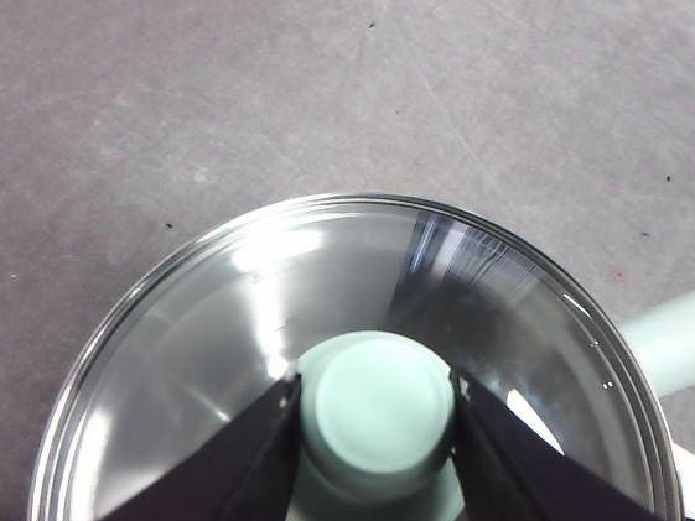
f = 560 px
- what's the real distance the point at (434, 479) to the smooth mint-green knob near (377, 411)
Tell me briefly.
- 0.8 in
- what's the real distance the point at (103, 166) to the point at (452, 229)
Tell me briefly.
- 10.6 in
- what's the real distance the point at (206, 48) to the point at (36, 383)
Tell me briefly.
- 10.0 in
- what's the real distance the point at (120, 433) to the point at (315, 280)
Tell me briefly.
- 2.7 in
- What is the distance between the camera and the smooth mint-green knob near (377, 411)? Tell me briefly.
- I'd say 4.2 in.
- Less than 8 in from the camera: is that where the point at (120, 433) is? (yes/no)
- yes
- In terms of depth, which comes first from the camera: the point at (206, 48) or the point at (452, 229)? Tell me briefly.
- That's the point at (452, 229).
